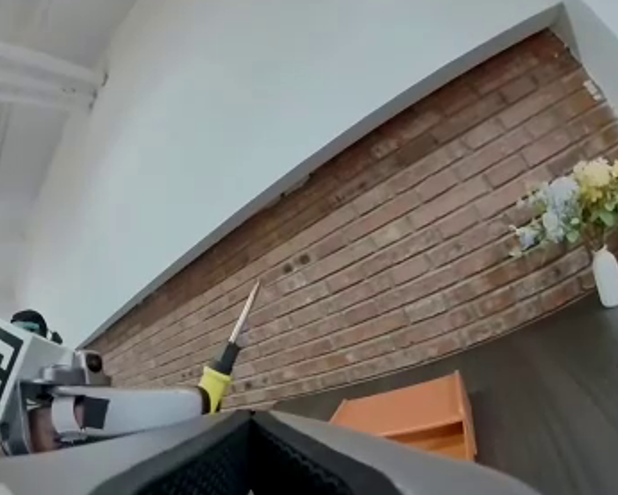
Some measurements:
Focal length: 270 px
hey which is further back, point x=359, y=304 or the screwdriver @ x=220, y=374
Point x=359, y=304
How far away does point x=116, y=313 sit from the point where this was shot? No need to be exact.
48 inches
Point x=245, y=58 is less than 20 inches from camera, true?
No
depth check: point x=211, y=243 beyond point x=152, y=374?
No
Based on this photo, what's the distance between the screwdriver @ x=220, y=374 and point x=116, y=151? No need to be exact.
58 inches
